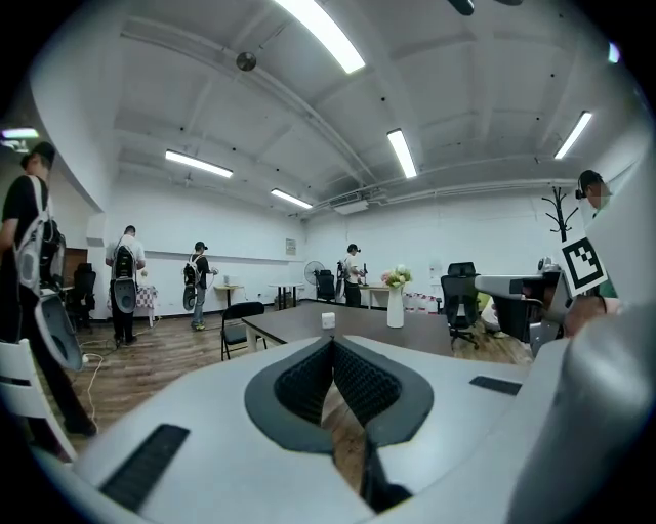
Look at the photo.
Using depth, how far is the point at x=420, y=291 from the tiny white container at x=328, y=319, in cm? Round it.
308cm

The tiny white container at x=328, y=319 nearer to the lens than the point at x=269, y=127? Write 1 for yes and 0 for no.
1

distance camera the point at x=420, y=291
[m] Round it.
3.10m

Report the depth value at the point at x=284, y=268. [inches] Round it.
184in

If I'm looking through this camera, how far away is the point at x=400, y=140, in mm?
1601mm

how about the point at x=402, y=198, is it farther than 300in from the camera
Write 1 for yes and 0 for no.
0

